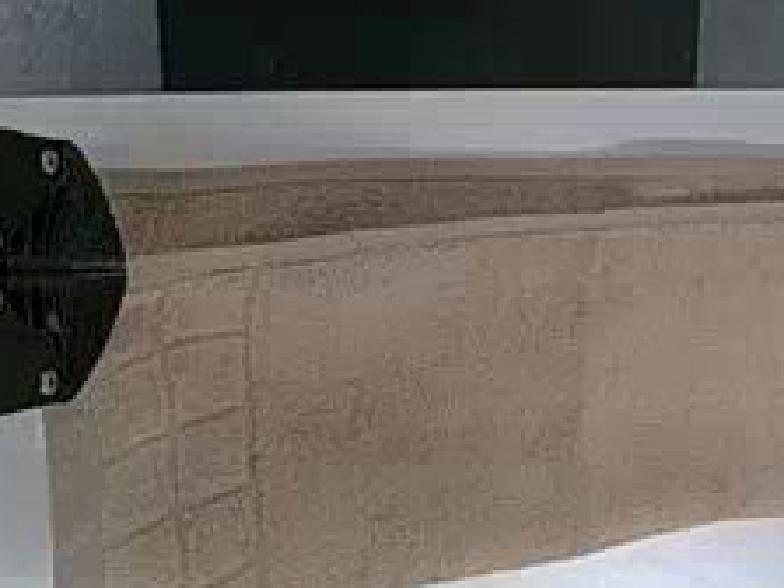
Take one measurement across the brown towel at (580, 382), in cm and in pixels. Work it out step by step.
True size: about 17.6 cm
Endpoints: (569, 163), (590, 551)
Apparent size = sqrt((590 - 569)^2 + (551 - 163)^2) = 389 px
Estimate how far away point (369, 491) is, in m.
0.309
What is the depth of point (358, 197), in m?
0.288
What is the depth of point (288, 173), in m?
0.280
